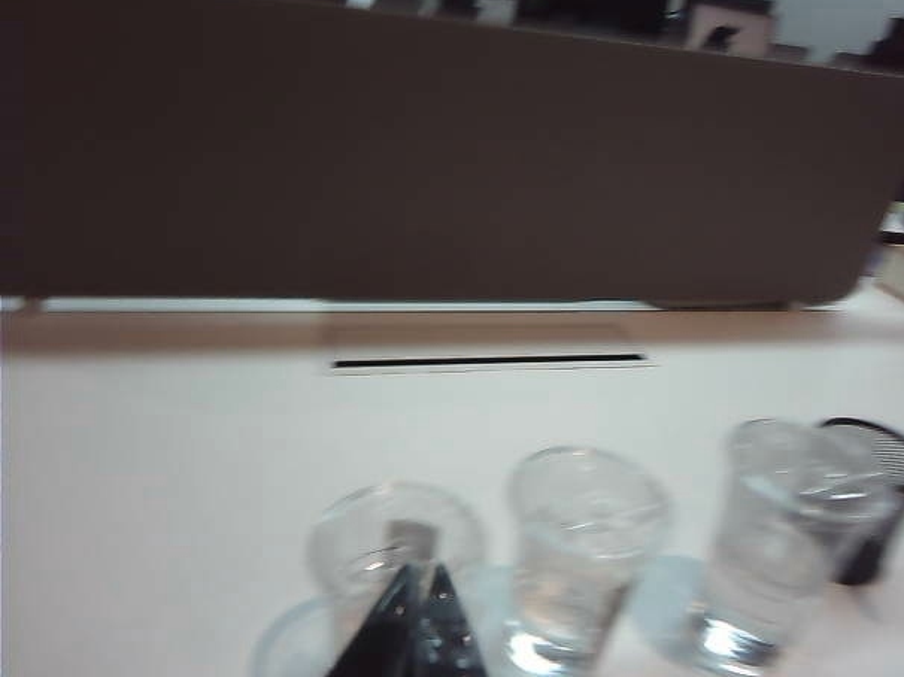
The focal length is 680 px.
**Could you work out how far sideways the hand has to go to line up with the shortest cup at pixel (391, 534), in cm? Return JSON. Positive means right.**
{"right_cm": -4.7}

**How far in the gripper's pointing direction does the shortest cup at pixel (391, 534) lie beyond the fingertips, in cm? Return JSON.**
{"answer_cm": 20.4}

